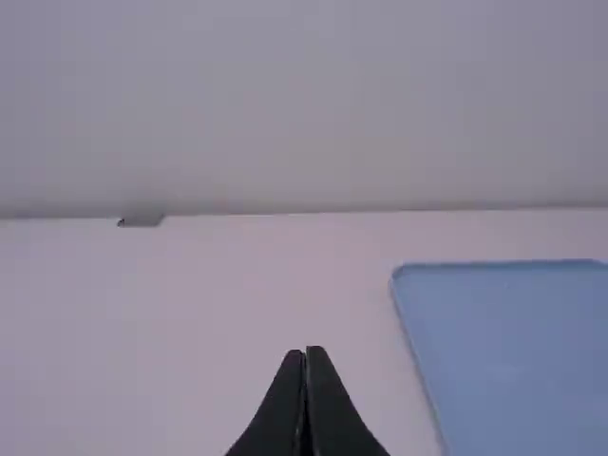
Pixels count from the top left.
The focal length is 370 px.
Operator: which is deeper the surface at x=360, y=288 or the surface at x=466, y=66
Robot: For the surface at x=360, y=288 versus the surface at x=466, y=66, the deeper object is the surface at x=466, y=66.
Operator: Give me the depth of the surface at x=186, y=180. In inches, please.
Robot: The z-distance from the camera to the surface at x=186, y=180 is 23.0 in.
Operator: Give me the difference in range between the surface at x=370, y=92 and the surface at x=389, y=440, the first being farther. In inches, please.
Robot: The depth of the surface at x=370, y=92 exceeds that of the surface at x=389, y=440 by 9.7 in.
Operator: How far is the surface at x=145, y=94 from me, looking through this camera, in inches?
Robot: As far as I can tell, the surface at x=145, y=94 is 20.5 in from the camera.
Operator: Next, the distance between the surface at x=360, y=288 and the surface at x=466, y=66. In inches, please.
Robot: From the surface at x=360, y=288 to the surface at x=466, y=66 it is 13.4 in.
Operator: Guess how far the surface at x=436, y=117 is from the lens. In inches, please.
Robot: The camera depth at the surface at x=436, y=117 is 21.2 in.
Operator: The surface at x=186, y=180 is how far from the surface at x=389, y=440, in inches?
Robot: As the crow flies, the surface at x=389, y=440 to the surface at x=186, y=180 is 18.1 in.
